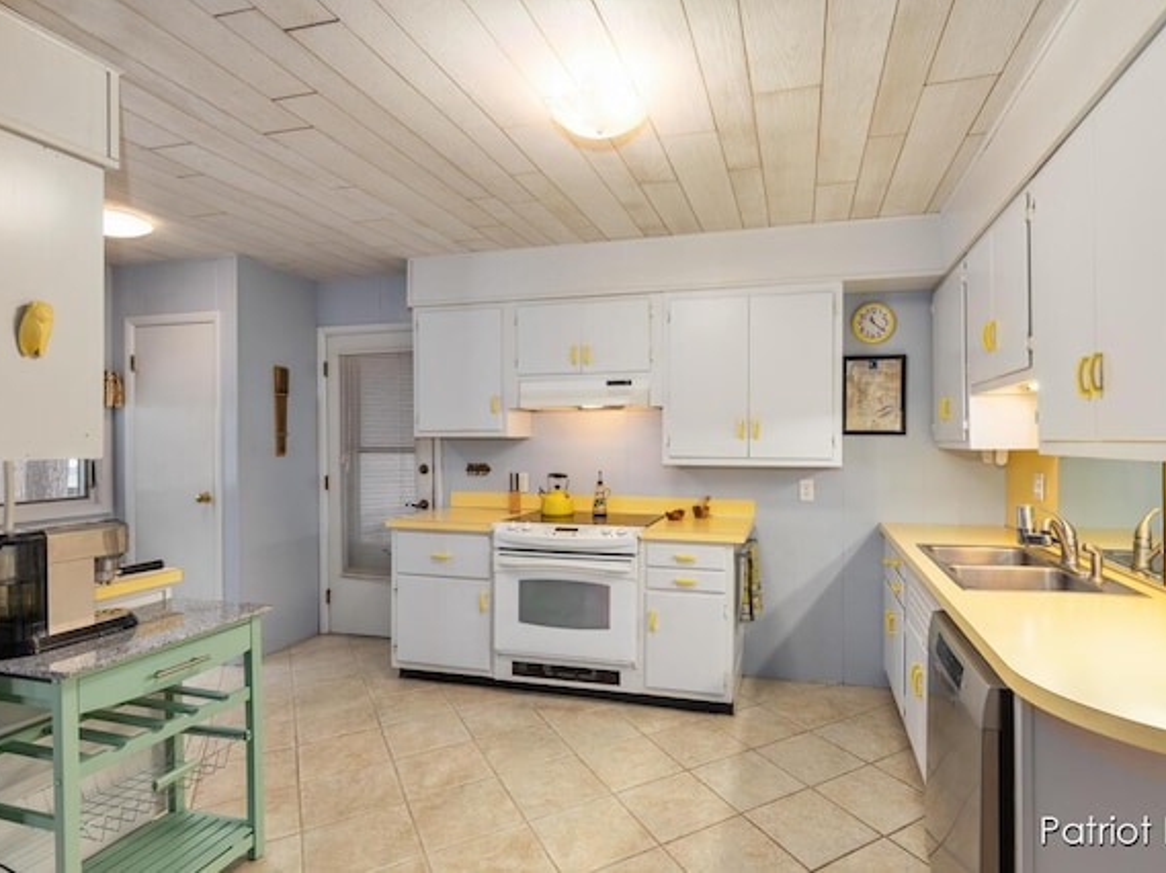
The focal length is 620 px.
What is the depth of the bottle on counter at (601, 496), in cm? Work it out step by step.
Edge pixels: (602, 471), (599, 518)
Actual size ~ 27.6 cm
Size in the image = sqrt((602 - 599)**2 + (518 - 471)**2) = 47 px
Depth = focal length * actual size / size in the image = 620 * 27.6 / 47 = 364.1 cm
